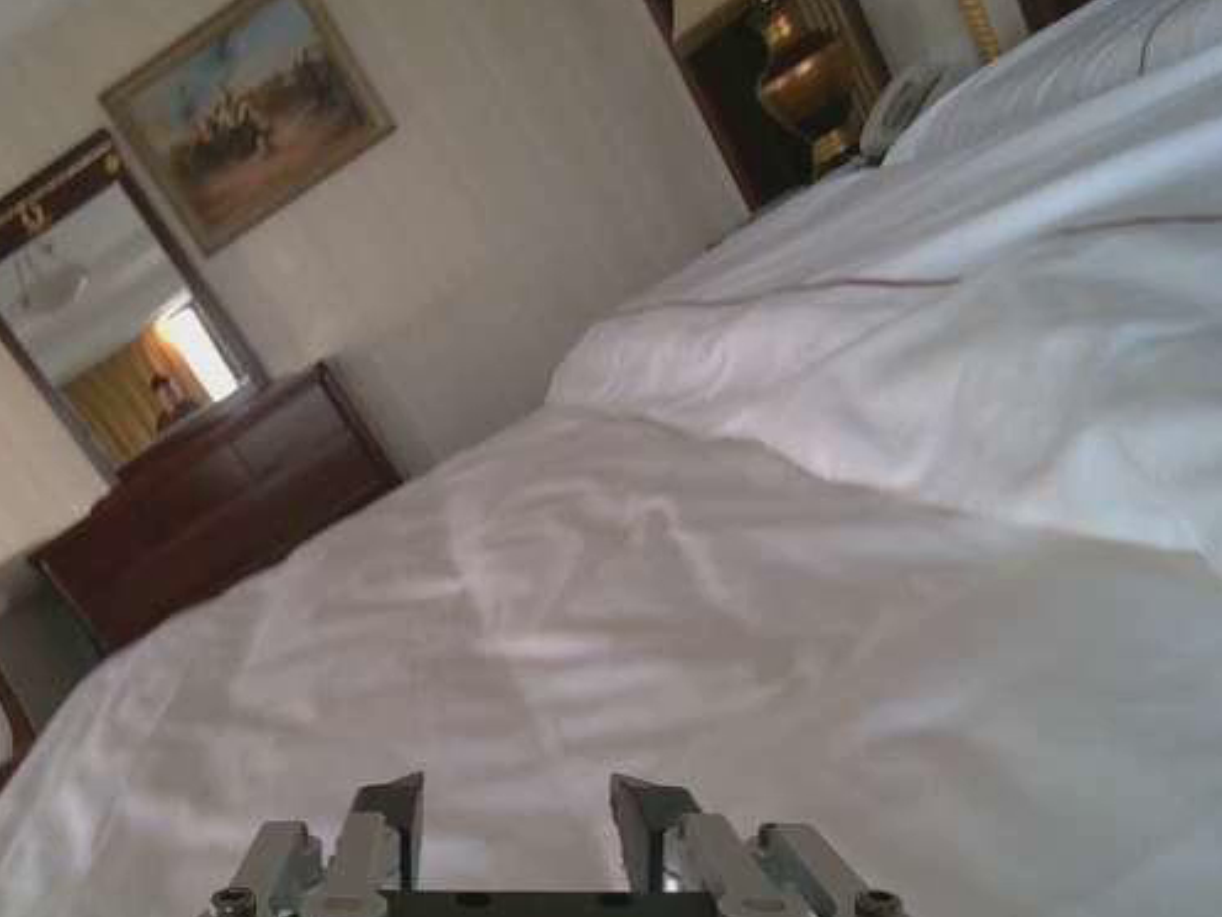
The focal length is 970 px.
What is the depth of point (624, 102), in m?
3.353
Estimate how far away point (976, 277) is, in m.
0.576
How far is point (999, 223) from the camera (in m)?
0.643
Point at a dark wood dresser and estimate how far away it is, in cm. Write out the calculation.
Pixel: (279, 462)
Edges: (65, 596), (355, 414)
Size in pixels = √((355 - 65)² + (596 - 414)²) = 342 px
Actual size ≈ 113.4 cm
Distance = focal length × actual size / size in pixels = 970 × 113.4 / 342 = 321.6 cm
